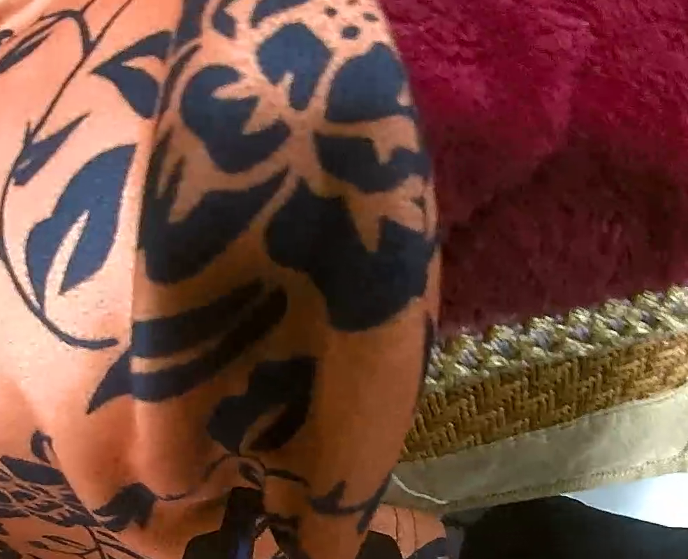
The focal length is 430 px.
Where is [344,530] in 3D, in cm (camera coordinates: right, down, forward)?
(0.1, 4.4, 6.7)

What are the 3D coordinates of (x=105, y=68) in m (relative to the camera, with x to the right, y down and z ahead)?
(-0.035, -0.036, 0.055)

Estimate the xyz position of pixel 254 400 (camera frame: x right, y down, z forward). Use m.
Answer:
(-0.015, 0.020, 0.068)

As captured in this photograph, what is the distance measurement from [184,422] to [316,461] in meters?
0.02

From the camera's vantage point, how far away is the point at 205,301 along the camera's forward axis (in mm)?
61

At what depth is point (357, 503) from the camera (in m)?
0.07

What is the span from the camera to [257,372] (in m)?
0.07

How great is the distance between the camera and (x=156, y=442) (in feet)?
0.22

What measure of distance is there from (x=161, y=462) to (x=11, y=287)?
43mm

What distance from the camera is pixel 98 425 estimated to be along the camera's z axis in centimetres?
6.7

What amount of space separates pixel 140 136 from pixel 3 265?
0.112 feet

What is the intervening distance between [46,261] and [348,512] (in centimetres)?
6.7

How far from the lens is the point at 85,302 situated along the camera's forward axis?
61mm

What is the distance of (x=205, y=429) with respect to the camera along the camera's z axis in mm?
69

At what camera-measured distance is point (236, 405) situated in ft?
0.22

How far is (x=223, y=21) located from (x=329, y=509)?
80mm

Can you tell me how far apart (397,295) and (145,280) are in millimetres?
36

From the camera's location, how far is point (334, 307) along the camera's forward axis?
0.06 metres
